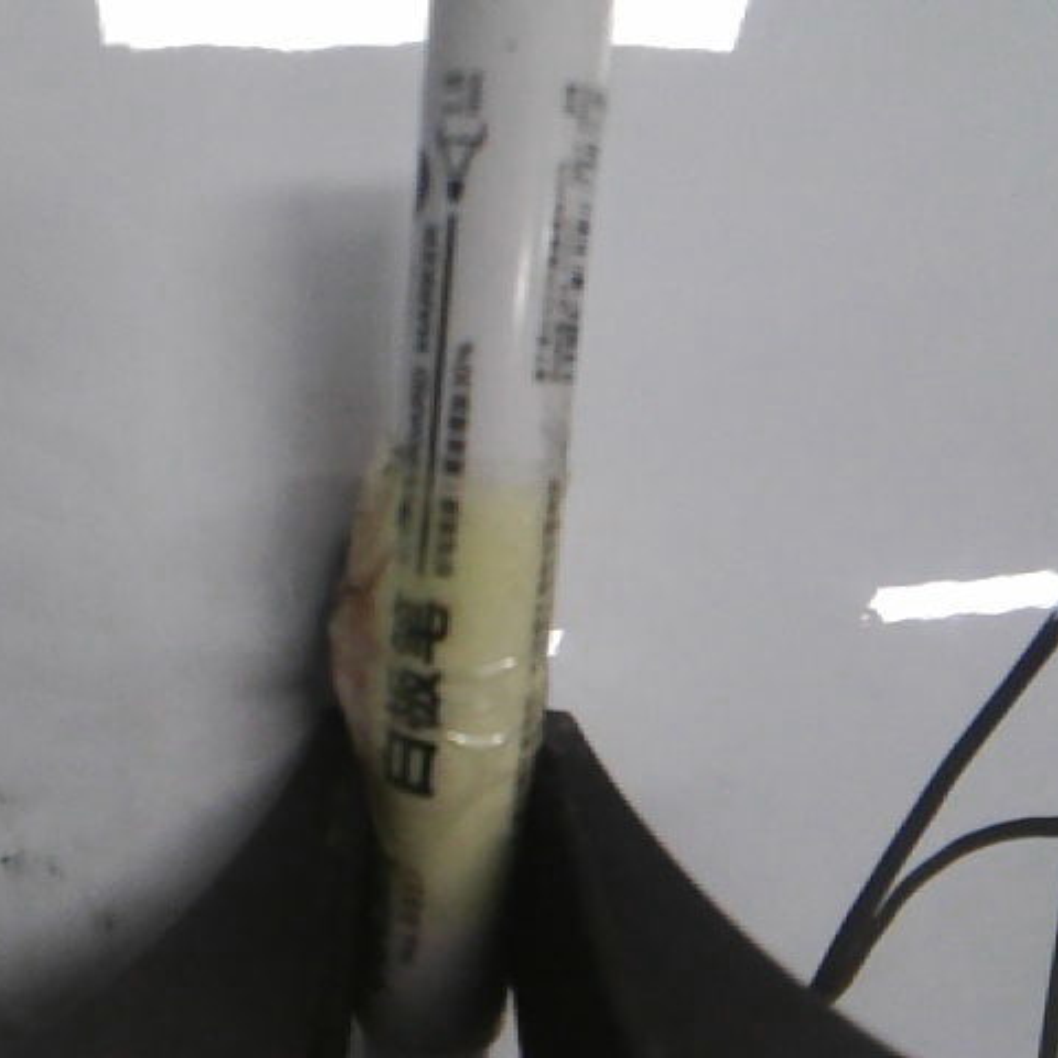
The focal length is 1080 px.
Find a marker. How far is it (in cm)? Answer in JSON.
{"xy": [481, 441], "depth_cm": 9.1}
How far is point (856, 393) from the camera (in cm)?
12.9
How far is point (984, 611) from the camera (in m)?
0.134
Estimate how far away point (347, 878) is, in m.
0.081
